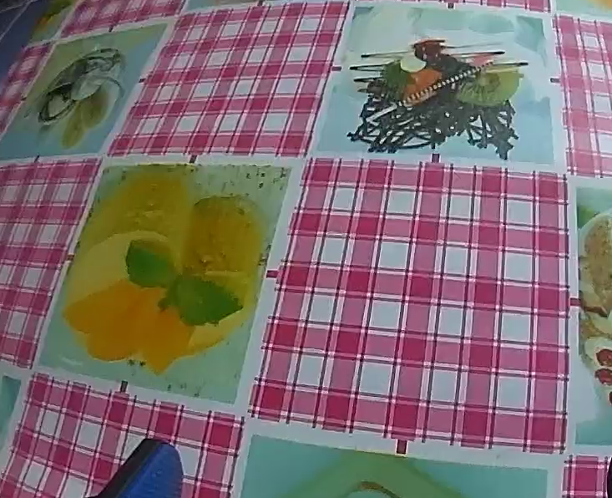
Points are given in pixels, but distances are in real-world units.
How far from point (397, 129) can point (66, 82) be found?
0.792ft

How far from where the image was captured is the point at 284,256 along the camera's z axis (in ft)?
0.721

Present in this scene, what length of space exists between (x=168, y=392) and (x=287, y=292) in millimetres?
65

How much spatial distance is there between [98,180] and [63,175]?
3.2 cm

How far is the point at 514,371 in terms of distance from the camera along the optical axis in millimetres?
175

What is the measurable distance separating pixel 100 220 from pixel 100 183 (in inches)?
0.97

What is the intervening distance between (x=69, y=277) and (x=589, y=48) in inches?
11.90

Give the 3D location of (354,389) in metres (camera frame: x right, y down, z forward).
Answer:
(0.017, 0.052, 0.186)

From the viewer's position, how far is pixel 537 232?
7.80 inches

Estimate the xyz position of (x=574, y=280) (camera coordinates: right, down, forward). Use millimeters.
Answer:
(107, 11, 185)

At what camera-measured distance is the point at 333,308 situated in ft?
0.668

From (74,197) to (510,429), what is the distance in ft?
0.810

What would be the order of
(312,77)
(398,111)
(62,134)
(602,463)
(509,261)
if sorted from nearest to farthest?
(602,463), (509,261), (398,111), (312,77), (62,134)

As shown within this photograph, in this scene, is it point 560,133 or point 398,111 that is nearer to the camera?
point 560,133

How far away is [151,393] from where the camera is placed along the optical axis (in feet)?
0.670

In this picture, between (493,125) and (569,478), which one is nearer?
(569,478)

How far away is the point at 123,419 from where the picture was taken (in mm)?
201

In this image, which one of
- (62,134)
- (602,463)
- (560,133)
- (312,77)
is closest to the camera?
(602,463)

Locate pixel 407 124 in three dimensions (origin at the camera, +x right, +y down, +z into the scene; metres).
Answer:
(0.047, -0.060, 0.237)

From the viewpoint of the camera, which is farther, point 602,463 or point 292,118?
point 292,118

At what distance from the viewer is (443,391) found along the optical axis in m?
0.178

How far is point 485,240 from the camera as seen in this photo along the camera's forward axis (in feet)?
0.663

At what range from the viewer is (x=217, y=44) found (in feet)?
0.981
